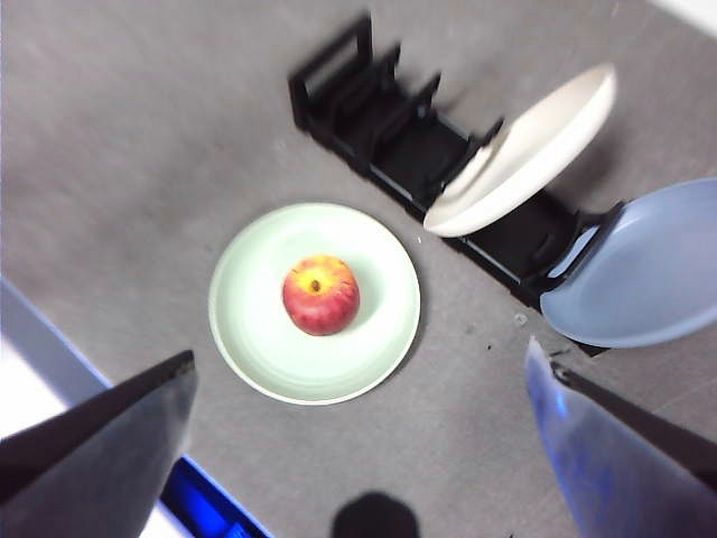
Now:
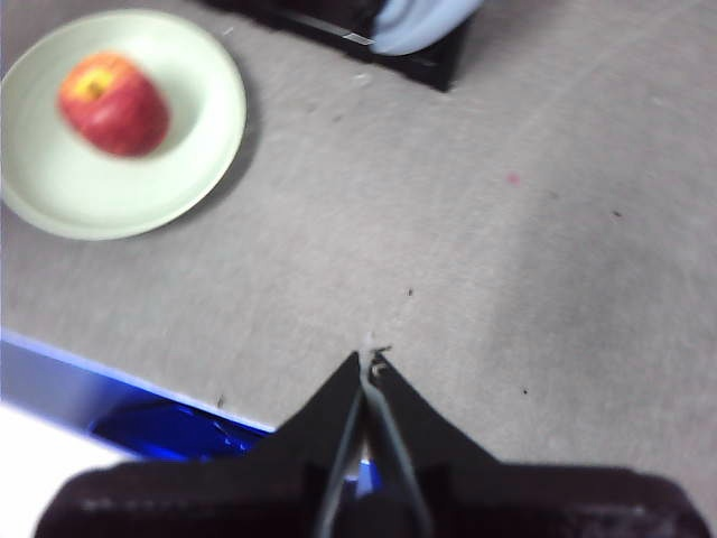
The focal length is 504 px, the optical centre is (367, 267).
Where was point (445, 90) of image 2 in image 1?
[590, 354]
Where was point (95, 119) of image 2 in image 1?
[309, 312]
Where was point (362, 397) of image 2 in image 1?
on the gripper
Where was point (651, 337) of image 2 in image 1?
out of view
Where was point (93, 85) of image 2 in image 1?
[315, 283]
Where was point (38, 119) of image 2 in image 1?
[255, 272]
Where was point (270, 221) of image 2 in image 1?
[408, 423]
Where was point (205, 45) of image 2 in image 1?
[401, 251]
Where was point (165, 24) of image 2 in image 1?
[375, 226]
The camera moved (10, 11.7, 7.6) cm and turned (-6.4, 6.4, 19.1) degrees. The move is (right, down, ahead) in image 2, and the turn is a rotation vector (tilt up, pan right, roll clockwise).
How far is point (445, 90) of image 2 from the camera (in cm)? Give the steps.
Same point in image 1: (590, 354)
Lens distortion: small
Without the rotation = (590, 354) rotated by (6.4, -6.4, -19.1) degrees = (532, 231)
Parallax in y = 231 - 90 = 141 px
Pixels from centre = 231 - 267 = -36 px
Depth = (focal length * move down - pixels from centre * move ahead) / parallax = (504 * 11.7 - (-36) * 7.6) / 141 = (5896.8 - (-273.6)) / 141 = 6170.4 / 141 = 43.8 cm
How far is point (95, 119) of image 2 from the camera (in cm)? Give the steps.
Same point in image 1: (309, 312)
Lens distortion: small
Without the rotation = (309, 312) rotated by (6.4, -6.4, -19.1) degrees = (261, 283)
Parallax in x = 261 - 95 = 166 px
Pixels from centre = 261 - 367 = -106 px
Depth = (focal length * move right - pixels from centre * move ahead) / parallax = (504 * 10 - (-106) * 7.6) / 166 = (5040 - (-805.6)) / 166 = 5845.6 / 166 = 35.2 cm
